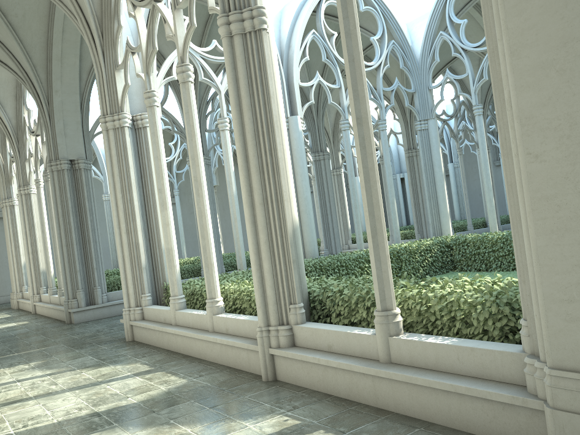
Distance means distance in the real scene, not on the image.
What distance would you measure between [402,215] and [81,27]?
82.8ft

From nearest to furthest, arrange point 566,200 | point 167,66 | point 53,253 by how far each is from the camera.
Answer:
point 566,200 < point 167,66 < point 53,253

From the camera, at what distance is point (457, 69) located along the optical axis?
23.0 metres

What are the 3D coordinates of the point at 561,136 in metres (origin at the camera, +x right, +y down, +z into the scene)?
(1.54, -0.46, 3.11)

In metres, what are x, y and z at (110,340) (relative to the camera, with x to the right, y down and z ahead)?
(-3.33, 2.28, 10.03)

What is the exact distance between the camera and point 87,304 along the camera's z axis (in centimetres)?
1361

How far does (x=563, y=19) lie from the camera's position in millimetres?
3040

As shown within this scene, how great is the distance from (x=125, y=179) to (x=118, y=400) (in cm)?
477

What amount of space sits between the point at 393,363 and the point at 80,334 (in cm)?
859

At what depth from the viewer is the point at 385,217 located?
3786 cm

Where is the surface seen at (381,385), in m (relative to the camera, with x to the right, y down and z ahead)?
(0.77, 1.42, 4.60)

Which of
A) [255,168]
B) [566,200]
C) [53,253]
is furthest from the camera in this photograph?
[53,253]

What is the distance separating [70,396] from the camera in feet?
20.7

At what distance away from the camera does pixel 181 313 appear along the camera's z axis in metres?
8.26

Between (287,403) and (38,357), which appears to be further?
(38,357)

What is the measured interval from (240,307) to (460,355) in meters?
4.34

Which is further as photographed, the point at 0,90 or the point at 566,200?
the point at 0,90

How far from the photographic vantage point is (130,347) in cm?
906

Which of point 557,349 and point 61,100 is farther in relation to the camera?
point 61,100

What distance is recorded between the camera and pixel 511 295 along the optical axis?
13.9 feet

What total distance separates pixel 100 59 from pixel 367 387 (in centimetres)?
778

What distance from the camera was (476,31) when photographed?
1731 centimetres

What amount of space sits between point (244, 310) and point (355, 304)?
2.35 meters
